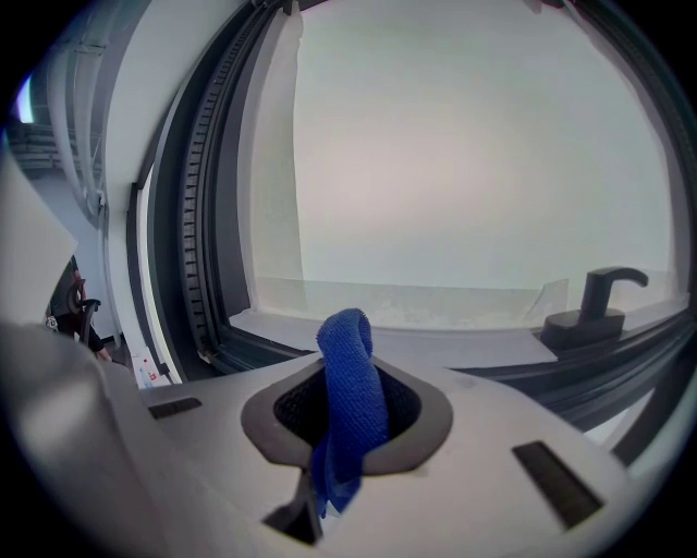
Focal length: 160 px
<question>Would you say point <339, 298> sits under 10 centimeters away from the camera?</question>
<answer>no</answer>
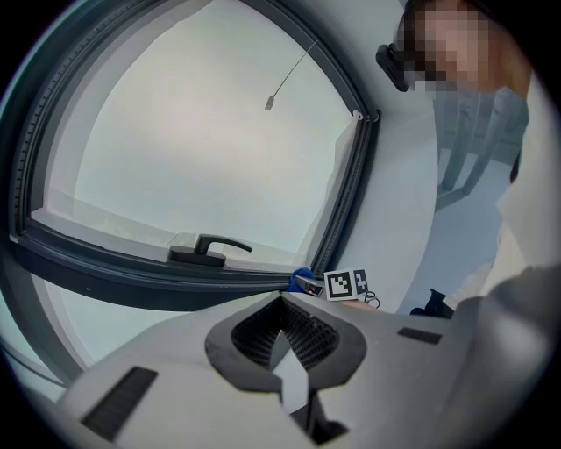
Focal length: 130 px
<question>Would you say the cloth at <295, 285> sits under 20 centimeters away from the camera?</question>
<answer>no</answer>
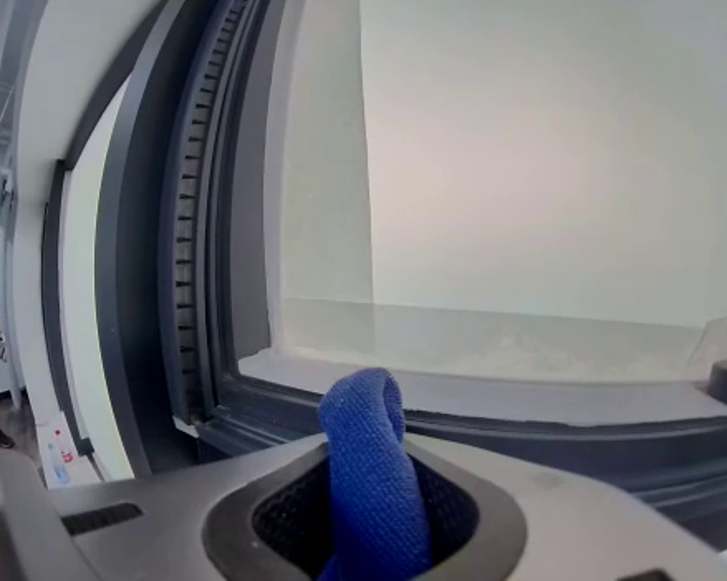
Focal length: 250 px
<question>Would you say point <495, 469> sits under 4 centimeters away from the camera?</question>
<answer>no</answer>
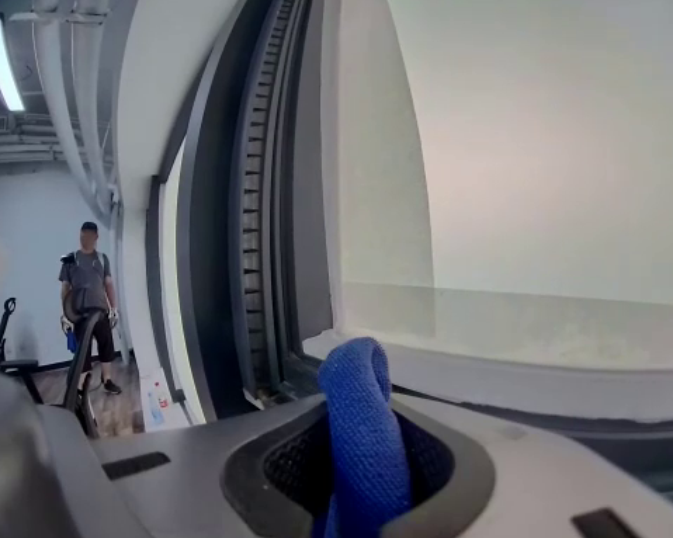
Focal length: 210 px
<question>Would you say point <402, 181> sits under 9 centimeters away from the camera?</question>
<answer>no</answer>
